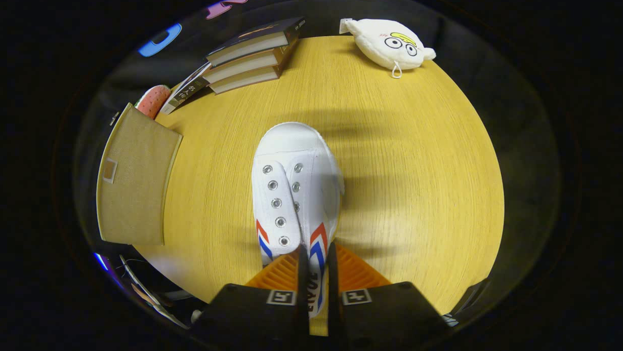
### the depth at the round wooden table at pixel [405, 161] in cm? Reply in plain English.
The round wooden table at pixel [405, 161] has a depth from the camera of 17.2 centimeters.

### How far does the camera sit from the white canvas shoe at pixel [294, 186] in cm? Reply in plain English.
The white canvas shoe at pixel [294, 186] lies at roughly 12.9 centimeters from the camera.

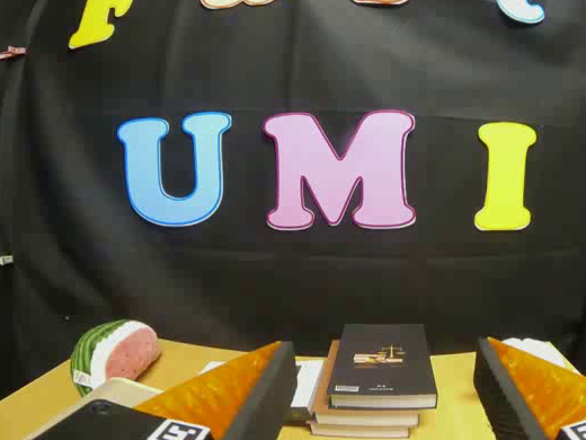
### the depth at the watermelon-slice prop at pixel [114, 352] in cm? Reply in plain English.
The watermelon-slice prop at pixel [114, 352] has a depth from the camera of 65.0 centimeters.

### How far does the camera sit from point [509, 104] in cm? Reply in plain English.
Point [509, 104] lies at roughly 76.3 centimeters from the camera.

